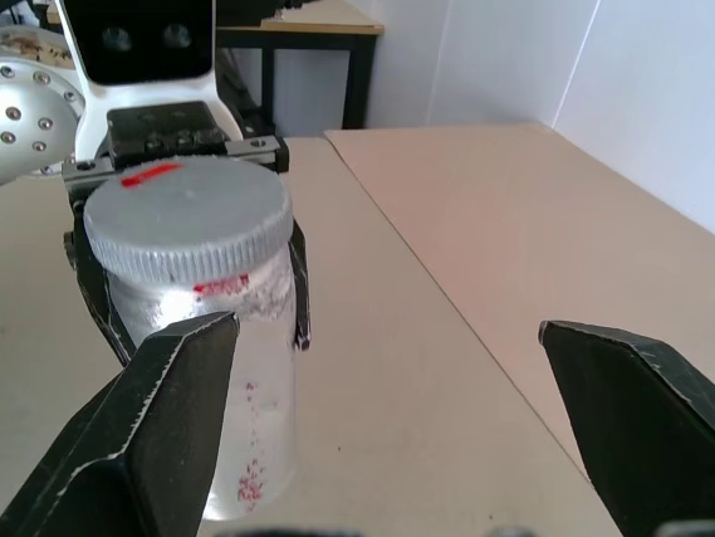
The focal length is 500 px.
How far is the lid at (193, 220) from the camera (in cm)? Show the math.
Real size ≈ 5.0 cm
Edge pixels: (84, 220), (292, 220)
Size in pixels = 292 − 84 = 208 px
Depth = focal length × real size ÷ size in pixels = 500 × 5.0 ÷ 208 = 12.0 cm
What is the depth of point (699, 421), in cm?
6.3
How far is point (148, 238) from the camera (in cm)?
11.5
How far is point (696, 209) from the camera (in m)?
0.655
